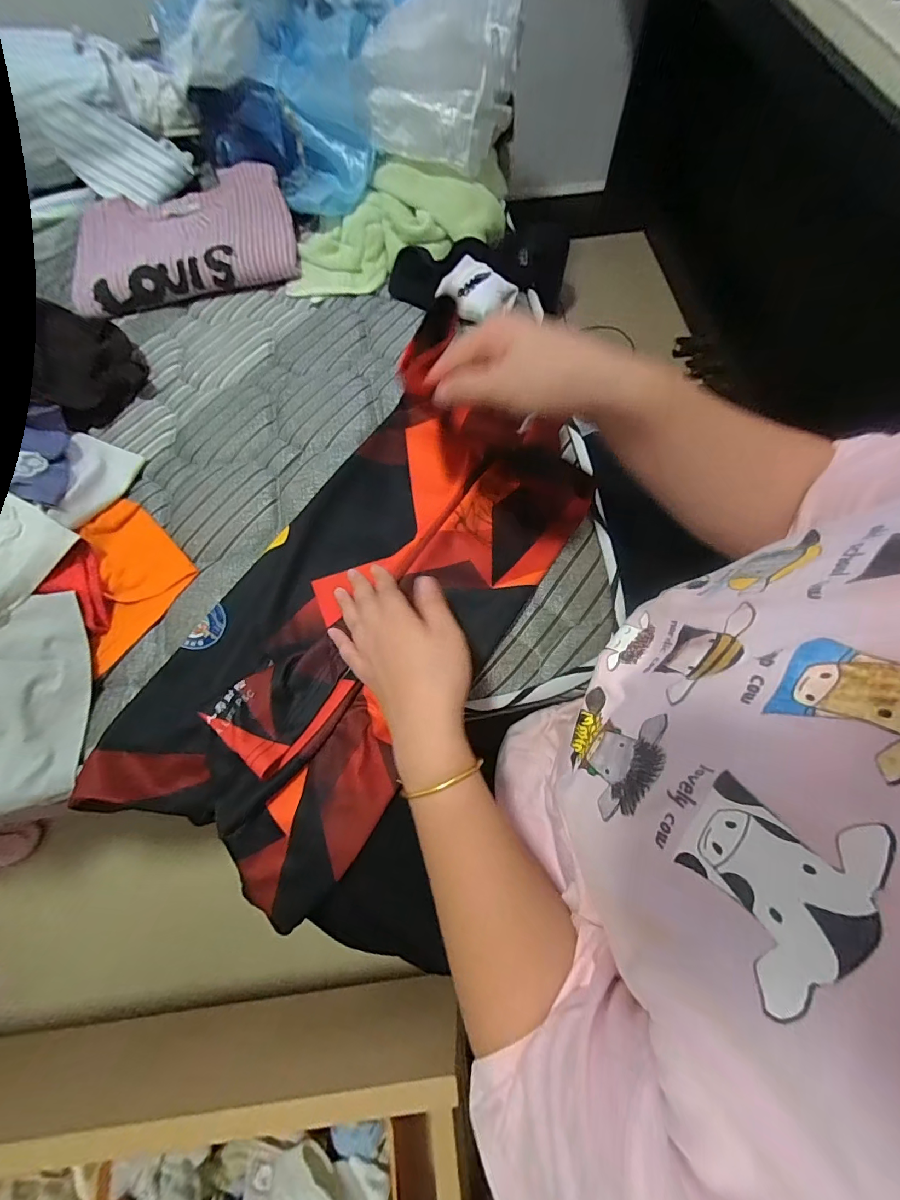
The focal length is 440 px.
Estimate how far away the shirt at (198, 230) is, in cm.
62.1
